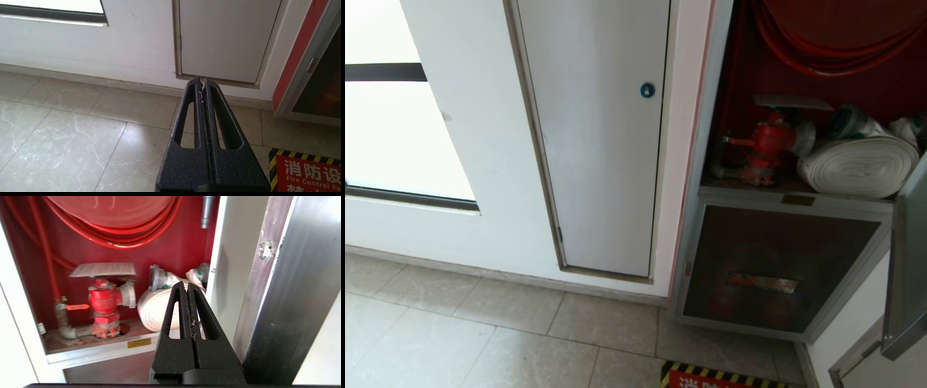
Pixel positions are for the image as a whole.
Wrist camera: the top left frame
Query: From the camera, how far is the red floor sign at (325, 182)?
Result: 108.0 centimeters
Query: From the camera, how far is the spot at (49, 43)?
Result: 149.9 centimeters
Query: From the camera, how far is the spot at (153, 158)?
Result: 125.2 centimeters
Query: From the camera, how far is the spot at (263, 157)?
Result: 121.0 centimeters
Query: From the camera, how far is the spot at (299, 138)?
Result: 125.8 centimeters
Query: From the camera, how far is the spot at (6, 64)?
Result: 177.3 centimeters
